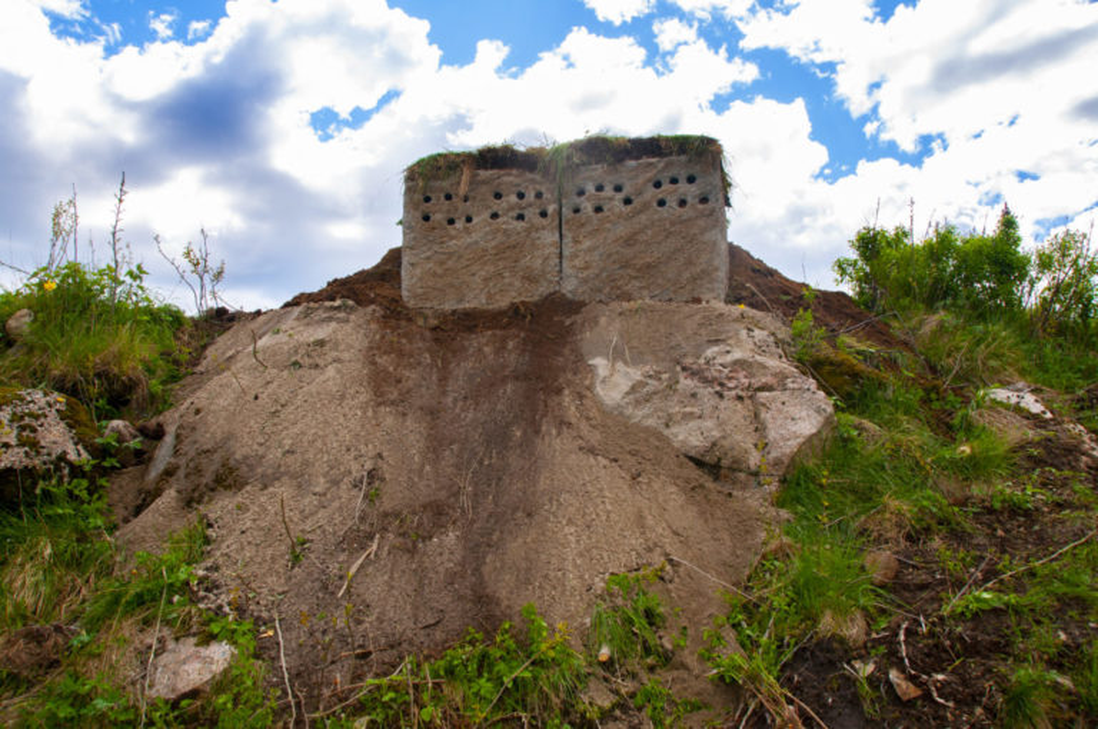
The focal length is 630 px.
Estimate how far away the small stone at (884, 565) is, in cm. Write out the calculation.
Edge pixels: (881, 549), (881, 585)
Physical size ≈ 22.4 cm
Apparent size = 585 - 549 = 36 px
Depth = focal length * physical size / apparent size = 630 * 22.4 / 36 = 392.0 cm
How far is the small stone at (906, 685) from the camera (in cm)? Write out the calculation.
Edge pixels: (888, 669), (918, 697)
Physical size ≈ 20.1 cm
Apparent size = sqrt((918 - 888)^2 + (697 - 669)^2) = 41 px
Depth = focal length * physical size / apparent size = 630 * 20.1 / 41 = 308.9 cm
